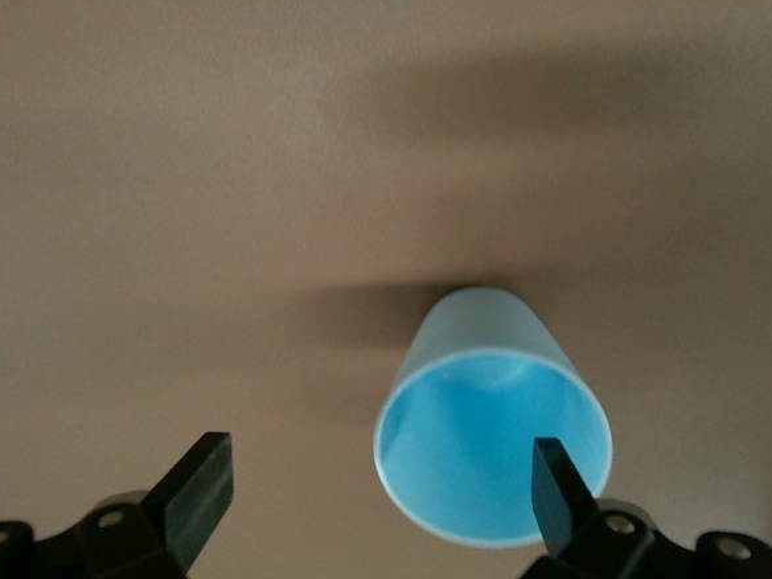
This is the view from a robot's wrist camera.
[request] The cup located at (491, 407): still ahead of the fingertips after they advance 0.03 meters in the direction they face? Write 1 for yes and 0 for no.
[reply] 1
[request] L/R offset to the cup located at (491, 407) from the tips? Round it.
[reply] Right 0.05 meters
